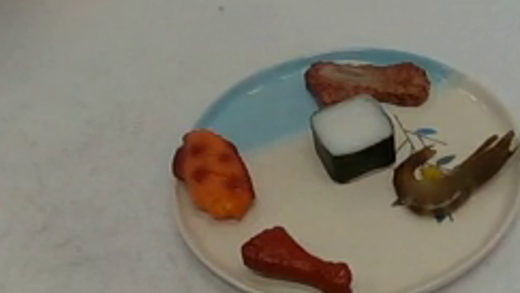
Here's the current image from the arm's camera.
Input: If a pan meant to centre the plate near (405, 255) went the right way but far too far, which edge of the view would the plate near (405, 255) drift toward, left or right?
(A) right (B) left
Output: (B)
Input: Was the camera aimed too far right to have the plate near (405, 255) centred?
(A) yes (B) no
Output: (B)
